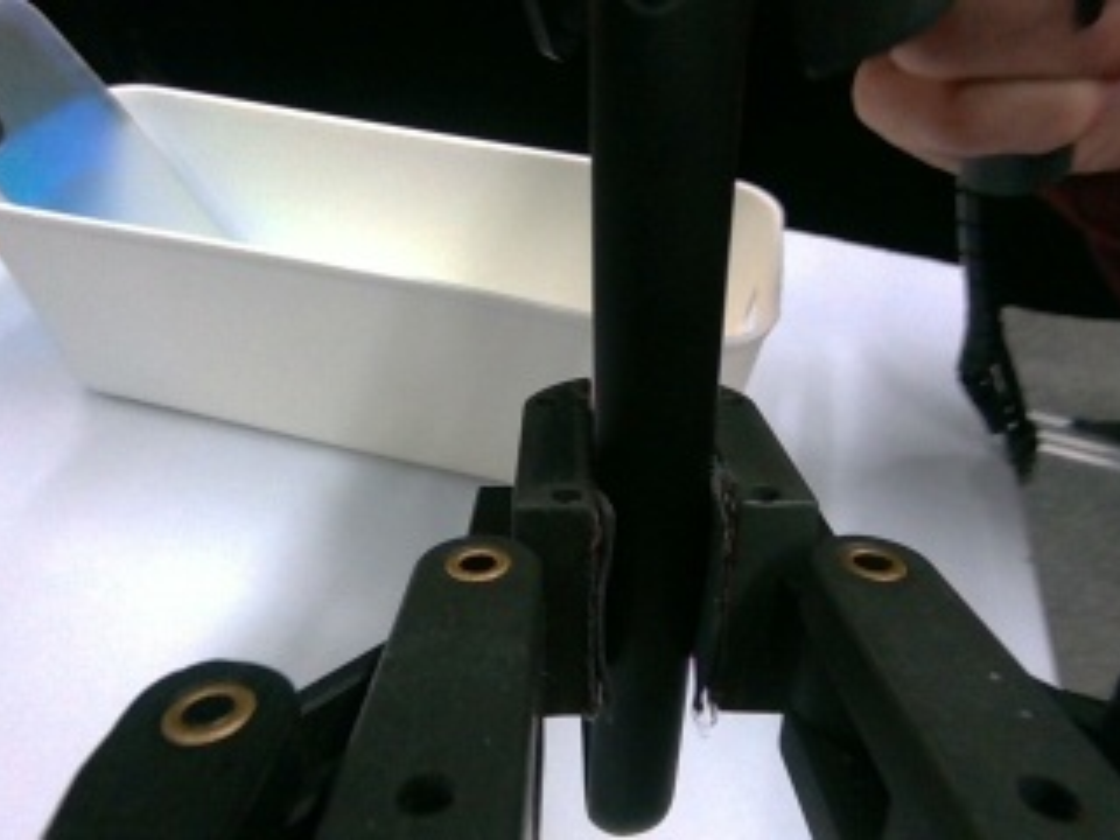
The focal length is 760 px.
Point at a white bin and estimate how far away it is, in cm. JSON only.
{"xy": [362, 327], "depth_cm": 25.0}
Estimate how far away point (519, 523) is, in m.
0.078
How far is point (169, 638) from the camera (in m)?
0.246
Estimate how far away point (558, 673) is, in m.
0.083
